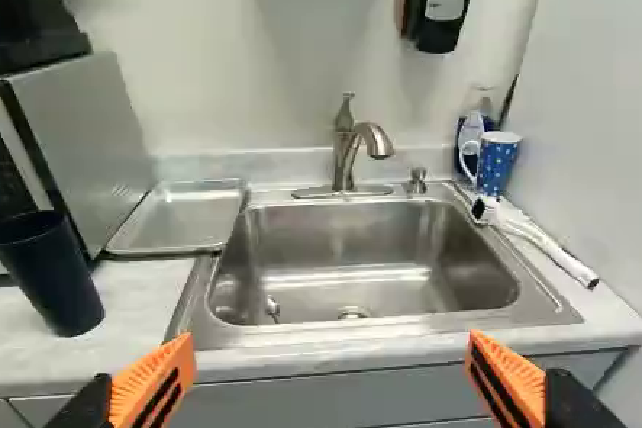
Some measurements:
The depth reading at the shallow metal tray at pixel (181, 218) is 31.2 in.
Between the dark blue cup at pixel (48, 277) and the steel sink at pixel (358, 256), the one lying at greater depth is the steel sink.
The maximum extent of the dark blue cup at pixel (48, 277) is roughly 7.3 in.
